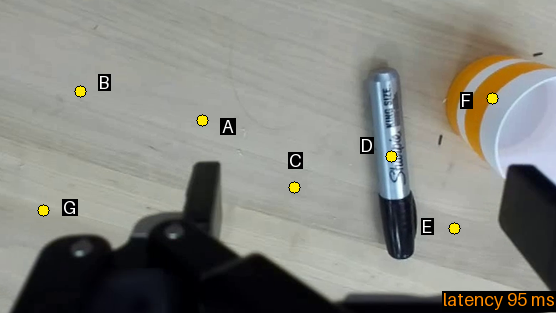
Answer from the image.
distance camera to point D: 0.358 m
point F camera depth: 0.303 m
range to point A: 0.359 m
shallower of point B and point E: point B
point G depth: 0.375 m
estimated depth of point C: 0.382 m
